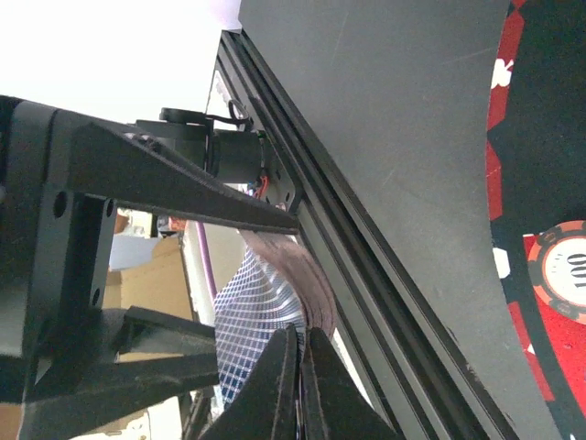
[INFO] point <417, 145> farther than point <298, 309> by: 13.5 centimeters.
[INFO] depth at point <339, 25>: 31.1 centimeters.
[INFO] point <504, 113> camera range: 17.9 centimeters.
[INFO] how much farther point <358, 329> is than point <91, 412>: 18.2 centimeters.
